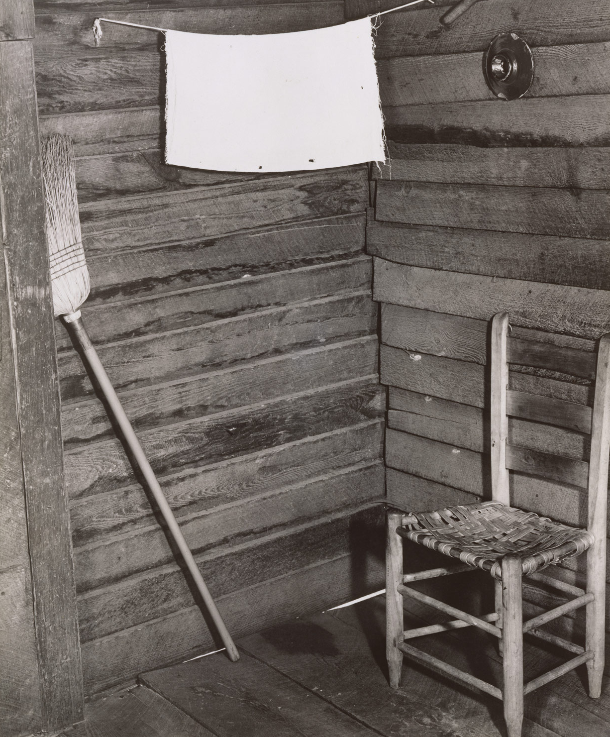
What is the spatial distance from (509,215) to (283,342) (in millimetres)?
826

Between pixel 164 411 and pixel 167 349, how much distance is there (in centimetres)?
19

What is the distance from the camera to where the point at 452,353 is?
2.86m

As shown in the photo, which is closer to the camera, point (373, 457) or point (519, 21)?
point (519, 21)

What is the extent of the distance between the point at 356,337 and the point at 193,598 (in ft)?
3.40

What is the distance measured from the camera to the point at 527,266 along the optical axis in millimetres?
2604

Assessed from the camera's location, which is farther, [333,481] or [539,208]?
[333,481]

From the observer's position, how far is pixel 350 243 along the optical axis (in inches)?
119

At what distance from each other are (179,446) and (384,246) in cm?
97

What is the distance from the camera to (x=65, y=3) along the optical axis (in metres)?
2.33

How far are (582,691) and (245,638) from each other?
3.56 feet

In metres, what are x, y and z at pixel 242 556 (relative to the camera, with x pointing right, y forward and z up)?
(-0.21, 2.91, -0.62)

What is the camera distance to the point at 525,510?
9.03ft

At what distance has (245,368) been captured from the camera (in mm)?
2838

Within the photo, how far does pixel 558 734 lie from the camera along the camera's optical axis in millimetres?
2365

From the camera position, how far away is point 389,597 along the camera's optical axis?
2543mm

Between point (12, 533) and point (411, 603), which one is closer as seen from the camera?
point (12, 533)

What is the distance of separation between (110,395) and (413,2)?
1.48 metres

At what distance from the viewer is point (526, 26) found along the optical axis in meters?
2.41

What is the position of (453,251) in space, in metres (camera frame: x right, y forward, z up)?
(0.47, 2.80, 0.37)

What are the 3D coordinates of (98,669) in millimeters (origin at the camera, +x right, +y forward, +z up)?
(-619, 2651, -901)
